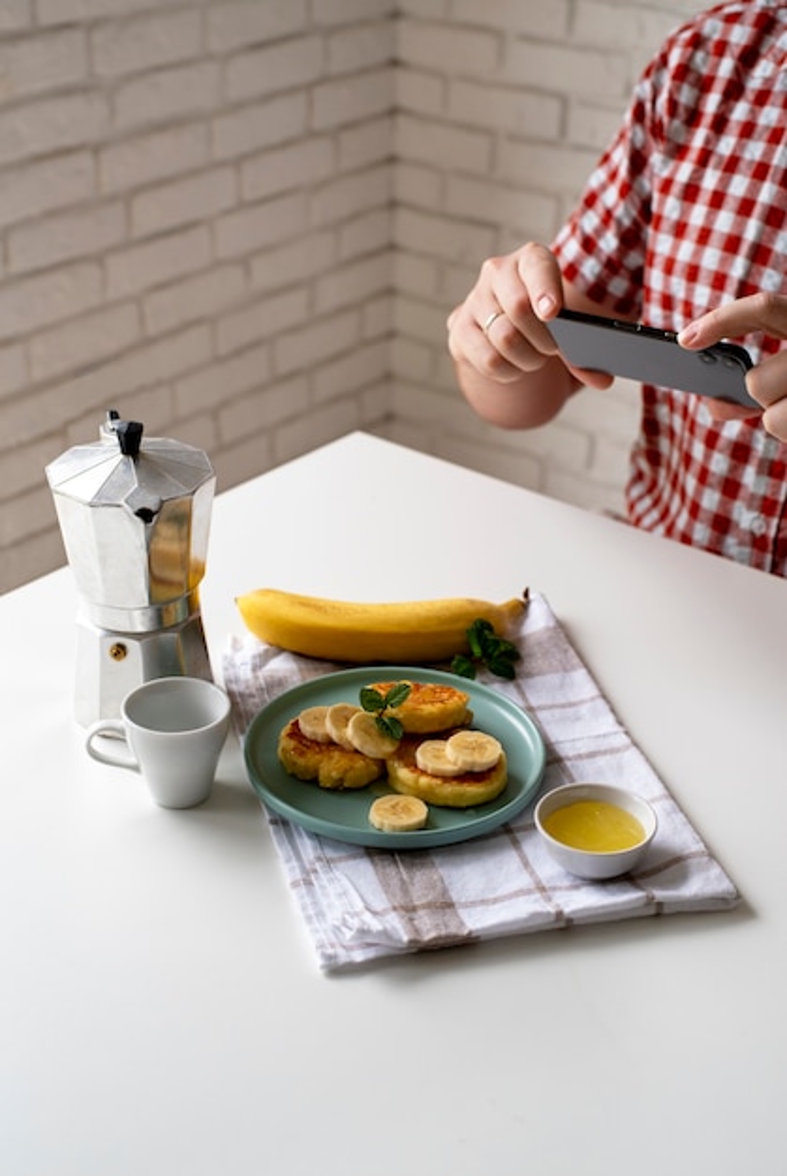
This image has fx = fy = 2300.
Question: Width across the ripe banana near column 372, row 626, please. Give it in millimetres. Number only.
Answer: 39

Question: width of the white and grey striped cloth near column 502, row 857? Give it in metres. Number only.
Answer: 0.257

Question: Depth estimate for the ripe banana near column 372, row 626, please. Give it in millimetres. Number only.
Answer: 1582

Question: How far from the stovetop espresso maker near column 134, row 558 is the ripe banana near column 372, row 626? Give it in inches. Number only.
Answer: 8.0

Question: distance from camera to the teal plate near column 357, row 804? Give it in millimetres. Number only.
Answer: 1429

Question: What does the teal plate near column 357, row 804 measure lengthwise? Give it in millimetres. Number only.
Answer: 184

